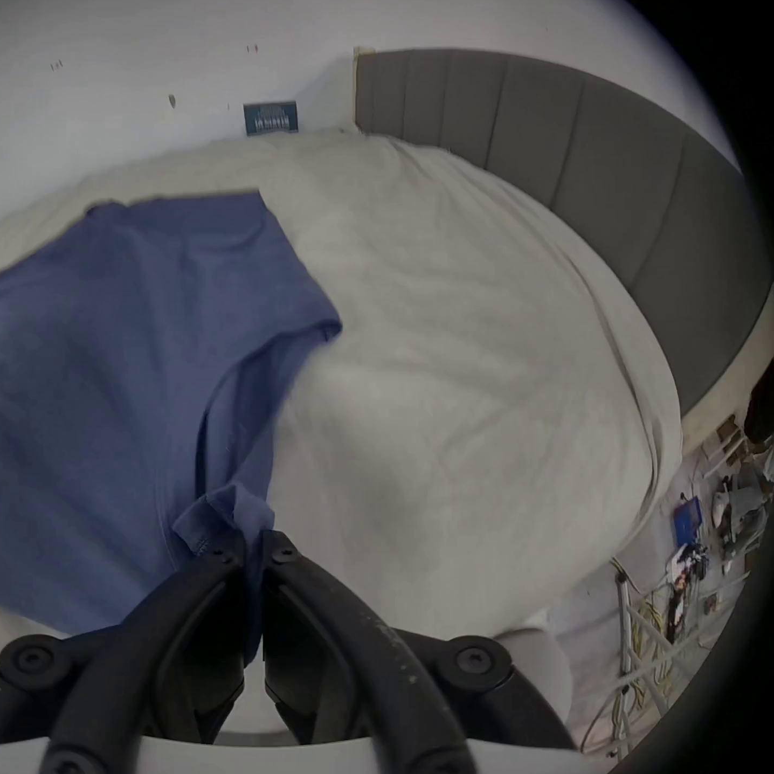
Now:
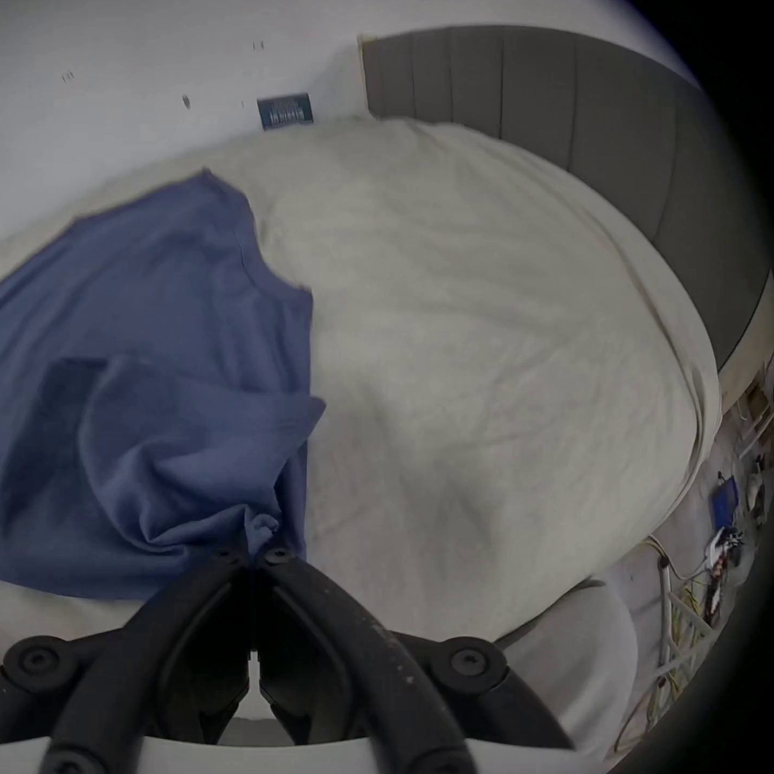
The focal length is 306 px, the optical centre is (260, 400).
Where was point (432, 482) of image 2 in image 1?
[378, 539]
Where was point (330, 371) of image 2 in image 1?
[290, 427]
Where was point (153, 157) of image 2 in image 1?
[133, 155]
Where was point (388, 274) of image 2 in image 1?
[356, 321]
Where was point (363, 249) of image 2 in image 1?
[333, 291]
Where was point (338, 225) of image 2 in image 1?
[310, 260]
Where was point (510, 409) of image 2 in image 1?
[459, 469]
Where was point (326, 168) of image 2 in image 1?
[305, 190]
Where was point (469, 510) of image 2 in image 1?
[410, 565]
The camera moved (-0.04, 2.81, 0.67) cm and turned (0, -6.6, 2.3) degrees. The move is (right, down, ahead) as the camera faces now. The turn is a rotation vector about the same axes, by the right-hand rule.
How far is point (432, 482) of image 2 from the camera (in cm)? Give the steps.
Match in image 1: (378, 539)
Lens distortion: too large to triangulate
Depth ≈ 11.4 cm
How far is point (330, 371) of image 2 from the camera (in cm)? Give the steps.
Match in image 1: (290, 427)
Lens distortion: small
Without the rotation = (290, 427) rotated by (0, 6.6, -2.3) degrees = (327, 426)
Parallax in y = 426 − 371 = 55 px
Pixels from centre = 426 − 400 = 26 px
Depth = (focal length × move down − pixels from centre × move ahead) ÷ parallax = (306 × 2.81 − 26 × 0.67) ÷ 55 = (859.86 − 17.42) ÷ 55 = 842.44 ÷ 55 = 15.3 cm
